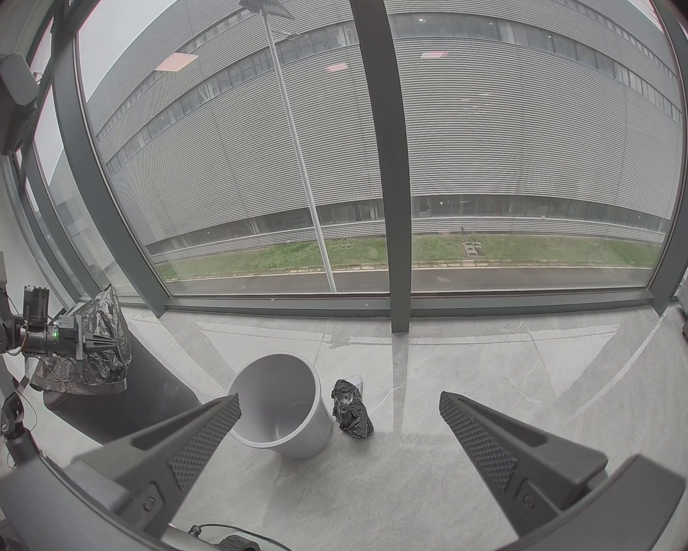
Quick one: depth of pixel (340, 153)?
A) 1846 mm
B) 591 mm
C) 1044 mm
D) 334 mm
B
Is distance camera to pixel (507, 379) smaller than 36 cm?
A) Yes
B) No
B
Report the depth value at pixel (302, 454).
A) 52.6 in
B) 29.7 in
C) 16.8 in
C
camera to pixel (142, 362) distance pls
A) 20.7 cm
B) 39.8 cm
B
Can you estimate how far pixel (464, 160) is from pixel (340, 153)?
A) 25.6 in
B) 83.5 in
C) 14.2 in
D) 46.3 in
C
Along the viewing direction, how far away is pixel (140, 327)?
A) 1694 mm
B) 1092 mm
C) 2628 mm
B
